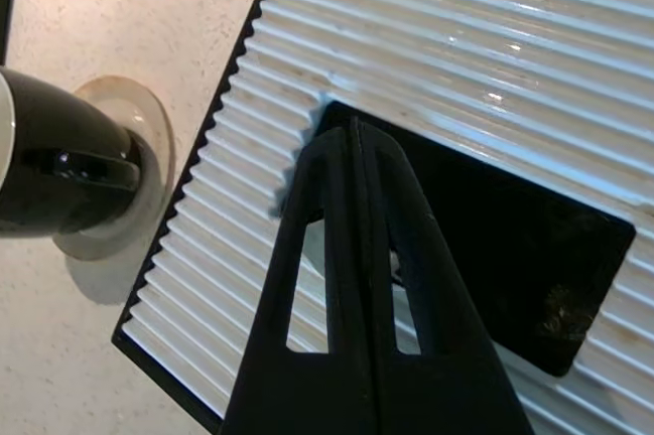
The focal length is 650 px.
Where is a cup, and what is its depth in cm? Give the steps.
Pixel: (27, 171)
Edges: (26, 76), (26, 236)
Apparent size = 236 - 76 = 160 px
True size ≈ 8.4 cm
Depth = focal length · true size / apparent size = 650 · 8.4 / 160 = 34.1 cm
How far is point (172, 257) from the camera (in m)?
0.169
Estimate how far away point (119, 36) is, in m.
0.429
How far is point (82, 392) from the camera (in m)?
0.397
